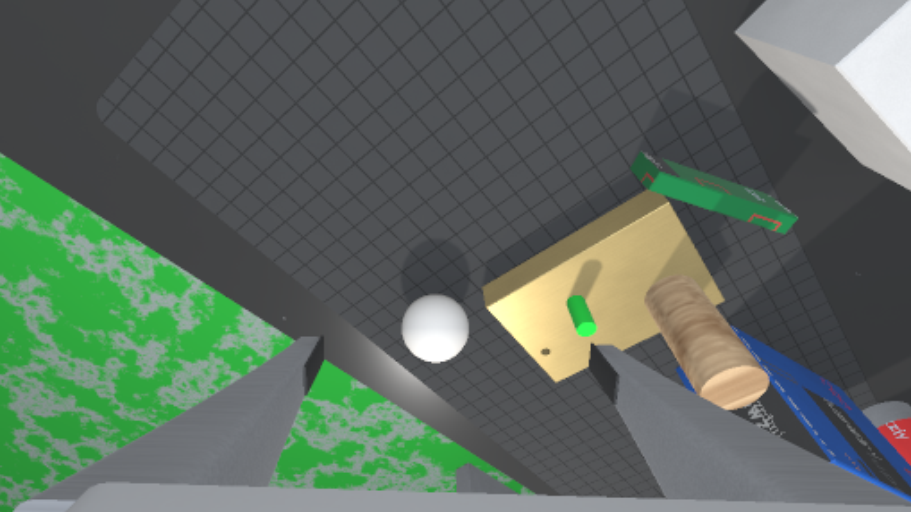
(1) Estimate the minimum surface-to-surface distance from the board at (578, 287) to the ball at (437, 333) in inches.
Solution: 0.5 in
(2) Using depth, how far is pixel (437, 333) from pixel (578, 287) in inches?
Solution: 3.3 in
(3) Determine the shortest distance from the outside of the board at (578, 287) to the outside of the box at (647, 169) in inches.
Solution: 0.2 in
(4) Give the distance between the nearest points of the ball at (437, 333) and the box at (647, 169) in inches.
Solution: 4.6 in
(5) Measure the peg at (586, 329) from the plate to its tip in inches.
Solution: 0.9 in
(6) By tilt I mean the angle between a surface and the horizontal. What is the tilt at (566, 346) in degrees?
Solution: 0 degrees
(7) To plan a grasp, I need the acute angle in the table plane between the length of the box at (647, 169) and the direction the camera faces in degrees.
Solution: 65 degrees
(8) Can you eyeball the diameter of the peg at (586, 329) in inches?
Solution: 0.4 in
